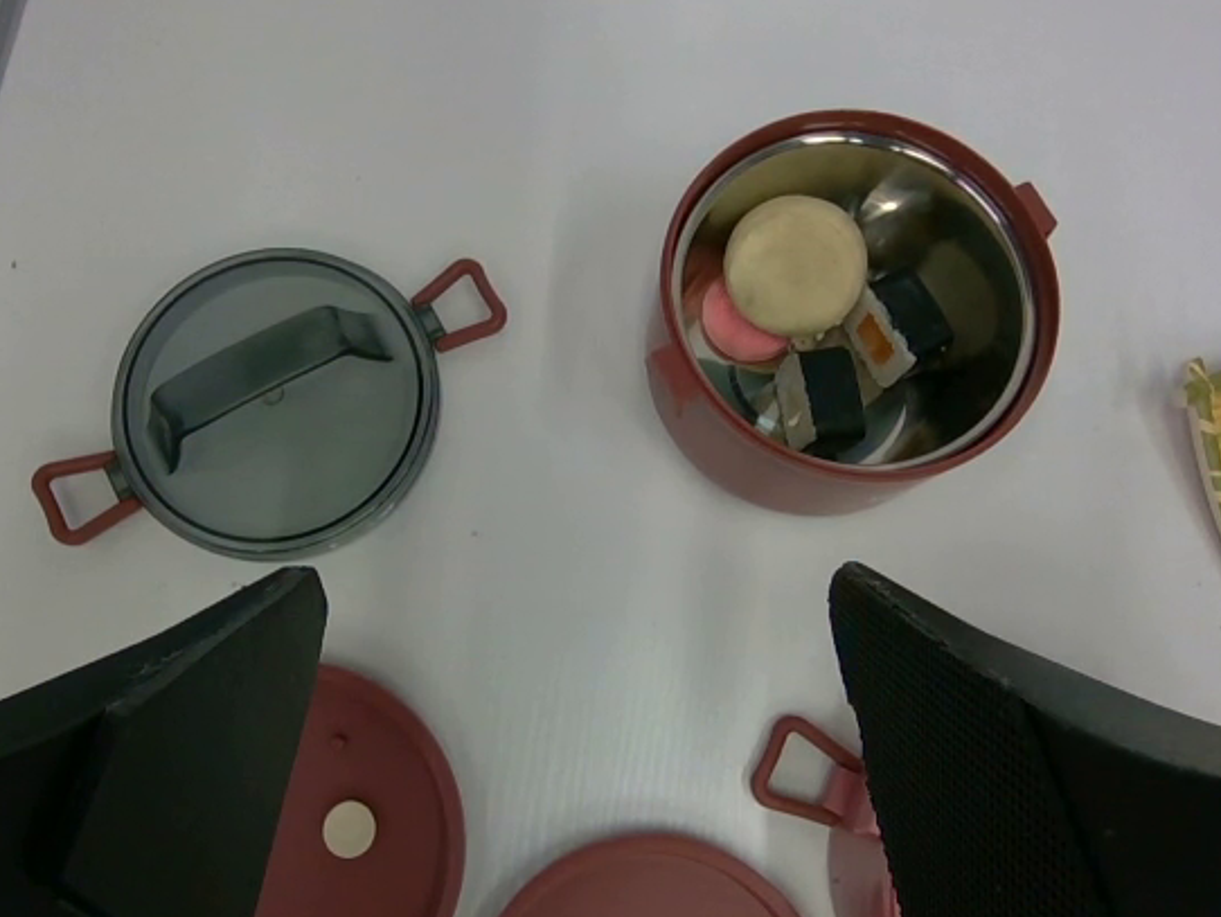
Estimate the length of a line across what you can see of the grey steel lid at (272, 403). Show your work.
Physical size ≈ 14.2 cm
Edges: (117, 392), (436, 415)
Size in the image = √((436 − 117)² + (415 − 392)²) = 320 px
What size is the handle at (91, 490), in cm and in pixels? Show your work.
Physical size ≈ 3.3 cm
Edges: (46, 513), (118, 477)
Size in the image = √((118 − 46)² + (513 − 477)²) = 80 px
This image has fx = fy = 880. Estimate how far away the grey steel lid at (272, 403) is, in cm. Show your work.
Distance from the camera = focal length × physical size / size in the image = 880 × 14.2 / 320 = 39.0 cm
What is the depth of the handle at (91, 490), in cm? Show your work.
Distance from the camera = focal length × physical size / size in the image = 880 × 3.3 / 80 = 36.3 cm
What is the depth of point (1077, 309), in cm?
41.4
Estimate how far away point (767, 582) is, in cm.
38.3
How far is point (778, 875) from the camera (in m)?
0.35
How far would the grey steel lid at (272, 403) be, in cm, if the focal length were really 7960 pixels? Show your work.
Distance from the camera = focal length × physical size / size in the image = 7960 × 14.2 / 320 = 353.2 cm
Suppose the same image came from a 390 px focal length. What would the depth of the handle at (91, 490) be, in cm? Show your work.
Distance from the camera = focal length × physical size / size in the image = 390 × 3.3 / 80 = 16.1 cm
